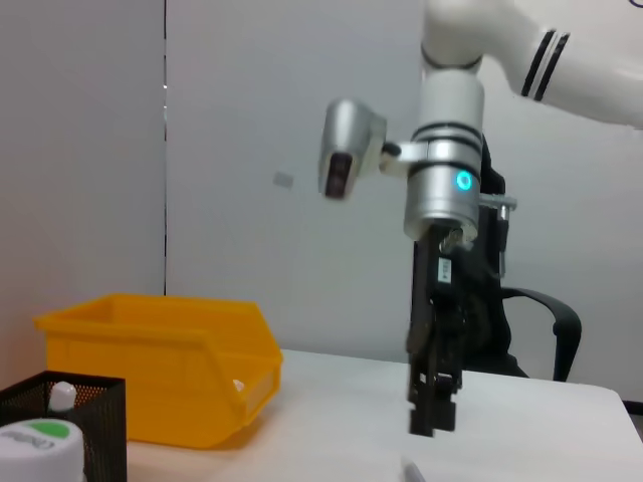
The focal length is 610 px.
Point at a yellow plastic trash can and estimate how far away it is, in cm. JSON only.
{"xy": [197, 362], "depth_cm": 57.0}
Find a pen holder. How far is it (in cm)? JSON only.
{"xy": [96, 414], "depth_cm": 42.9}
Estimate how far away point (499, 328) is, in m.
1.887
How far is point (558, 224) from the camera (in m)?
2.547
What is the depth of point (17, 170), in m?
0.644
